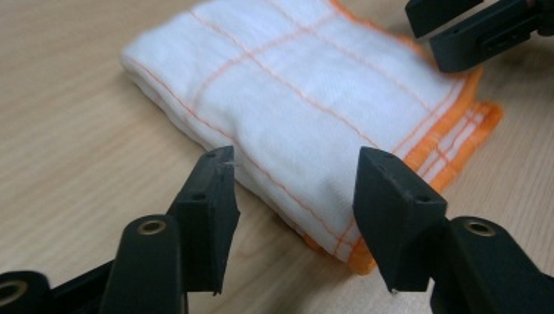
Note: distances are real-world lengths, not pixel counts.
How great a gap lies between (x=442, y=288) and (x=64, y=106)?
16.8 centimetres

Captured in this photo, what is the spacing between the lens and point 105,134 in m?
0.143

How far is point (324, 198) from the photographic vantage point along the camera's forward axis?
0.105 meters

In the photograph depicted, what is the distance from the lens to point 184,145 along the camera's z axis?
14.5 cm

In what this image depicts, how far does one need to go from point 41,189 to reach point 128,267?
9.7 centimetres

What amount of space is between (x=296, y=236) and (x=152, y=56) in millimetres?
104

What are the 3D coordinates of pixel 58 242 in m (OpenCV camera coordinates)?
(-0.080, 0.031, 0.113)

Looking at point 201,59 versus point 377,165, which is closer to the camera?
point 377,165

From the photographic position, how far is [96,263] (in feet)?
0.363

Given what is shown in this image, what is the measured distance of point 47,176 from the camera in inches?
5.03

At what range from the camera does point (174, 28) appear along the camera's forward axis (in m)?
0.159

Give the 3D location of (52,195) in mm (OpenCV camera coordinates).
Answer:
(-89, 15, 123)

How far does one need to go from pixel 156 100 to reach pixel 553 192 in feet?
0.642

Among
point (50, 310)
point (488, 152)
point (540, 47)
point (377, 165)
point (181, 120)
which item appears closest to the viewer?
point (50, 310)

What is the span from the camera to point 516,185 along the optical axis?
15.7cm

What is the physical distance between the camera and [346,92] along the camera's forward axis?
0.504ft

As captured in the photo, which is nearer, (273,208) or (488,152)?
(273,208)

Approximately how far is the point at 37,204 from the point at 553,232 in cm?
21.7

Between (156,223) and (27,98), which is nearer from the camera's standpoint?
(156,223)

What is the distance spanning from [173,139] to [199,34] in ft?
0.179

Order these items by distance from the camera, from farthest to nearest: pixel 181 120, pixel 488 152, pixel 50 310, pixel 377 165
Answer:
1. pixel 488 152
2. pixel 181 120
3. pixel 377 165
4. pixel 50 310

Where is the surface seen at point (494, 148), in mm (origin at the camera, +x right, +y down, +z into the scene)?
(114, -5, 170)

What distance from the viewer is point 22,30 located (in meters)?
0.178
